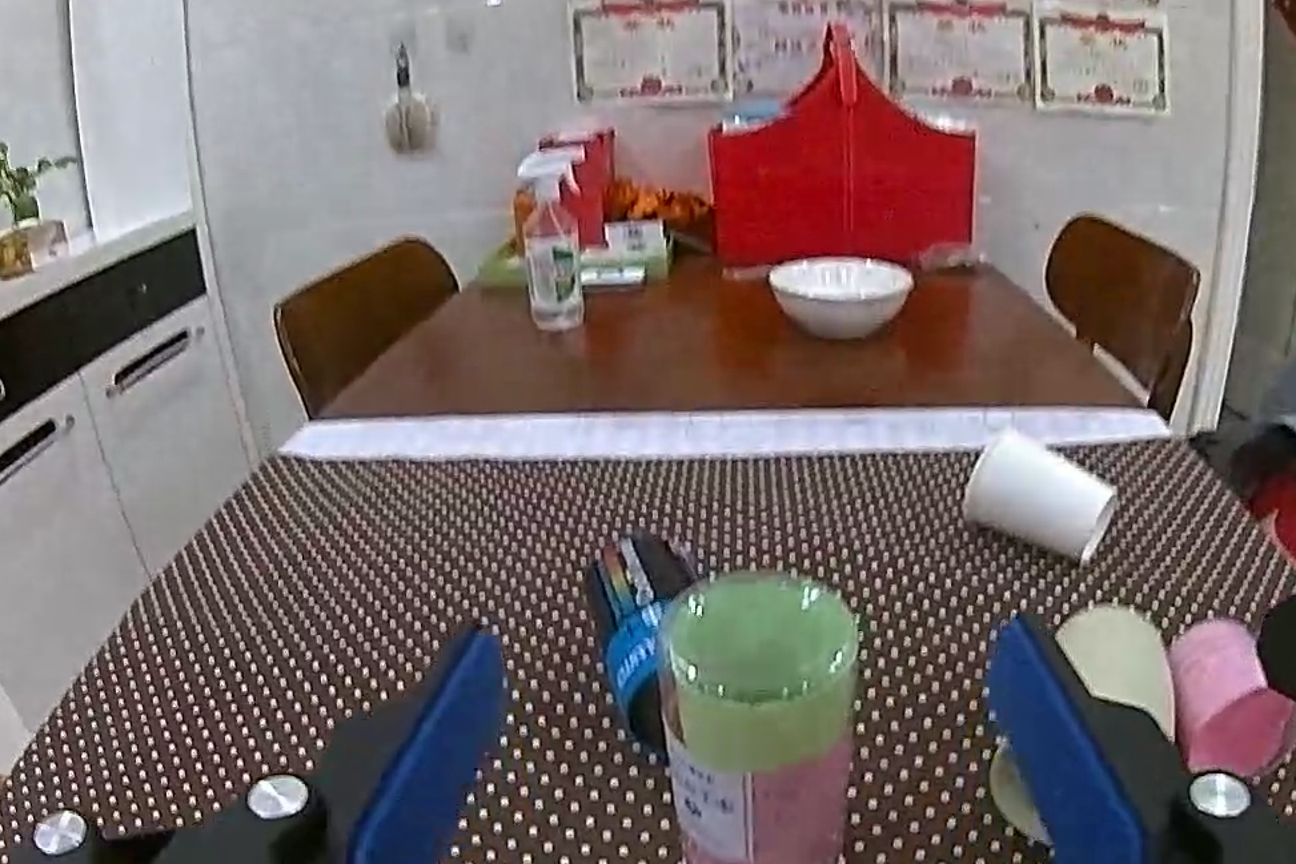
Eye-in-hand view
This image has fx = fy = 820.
[request] is a 3.9 in opening between the fingers wide enough for the white paper cup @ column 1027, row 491?
[reply] Yes
[request] Give the horizontal direction the white paper cup has to move in to be centred in the image.
[reply] Left
[request] If the white bowl @ column 835, row 300 stays put, does the white paper cup need a nudge closer to the camera or farther from the camera to meet it?
[reply] Farther
[request] Should the white bowl @ column 835, row 300 go down or up in the frame in order to reach the white paper cup?
[reply] Down
